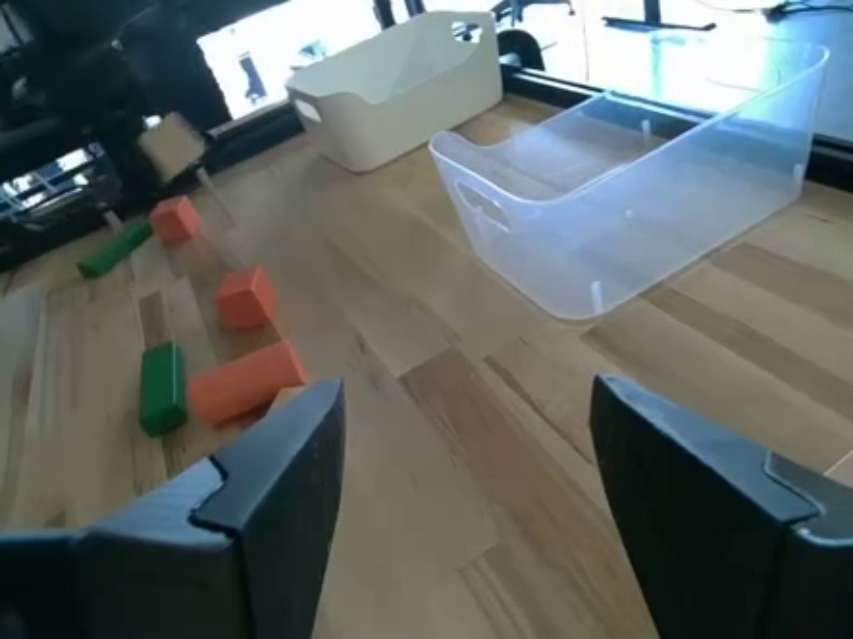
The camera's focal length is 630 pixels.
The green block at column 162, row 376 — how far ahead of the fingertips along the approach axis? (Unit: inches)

9.8

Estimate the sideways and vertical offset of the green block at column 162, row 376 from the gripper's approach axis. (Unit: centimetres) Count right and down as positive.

(-16.8, 12.9)

